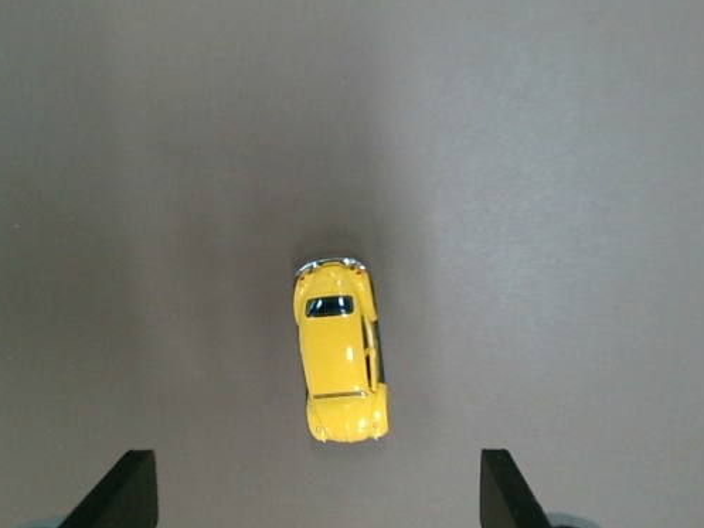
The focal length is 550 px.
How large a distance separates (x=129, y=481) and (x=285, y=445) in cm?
21.9

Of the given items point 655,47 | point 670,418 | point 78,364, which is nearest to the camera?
point 655,47

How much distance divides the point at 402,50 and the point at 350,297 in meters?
0.139

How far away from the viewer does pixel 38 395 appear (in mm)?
355

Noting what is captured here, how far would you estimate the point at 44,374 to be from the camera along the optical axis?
352 mm

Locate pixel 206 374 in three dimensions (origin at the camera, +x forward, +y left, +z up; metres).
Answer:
(0.341, 0.090, -0.068)

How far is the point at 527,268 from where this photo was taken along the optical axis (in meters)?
0.312

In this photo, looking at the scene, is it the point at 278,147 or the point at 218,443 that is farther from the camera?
the point at 218,443

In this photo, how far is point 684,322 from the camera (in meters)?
0.307

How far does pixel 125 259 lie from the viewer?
1.099 ft

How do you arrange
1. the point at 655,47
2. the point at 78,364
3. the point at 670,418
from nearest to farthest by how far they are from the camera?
1. the point at 655,47
2. the point at 670,418
3. the point at 78,364

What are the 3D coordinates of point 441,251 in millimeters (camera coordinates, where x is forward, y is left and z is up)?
(315, -51, 7)

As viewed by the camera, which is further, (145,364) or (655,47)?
(145,364)

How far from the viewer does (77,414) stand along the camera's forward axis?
354mm

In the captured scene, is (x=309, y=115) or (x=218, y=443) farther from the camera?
(x=218, y=443)

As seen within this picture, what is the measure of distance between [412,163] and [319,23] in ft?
0.308

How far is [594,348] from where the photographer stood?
0.315 meters

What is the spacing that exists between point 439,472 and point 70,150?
0.296 m

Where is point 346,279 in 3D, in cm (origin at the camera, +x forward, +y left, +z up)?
(30.1, 0.3, -0.8)

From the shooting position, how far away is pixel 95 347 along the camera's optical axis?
1.135 feet

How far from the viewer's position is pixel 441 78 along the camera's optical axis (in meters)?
0.300

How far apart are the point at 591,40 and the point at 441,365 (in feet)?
0.653
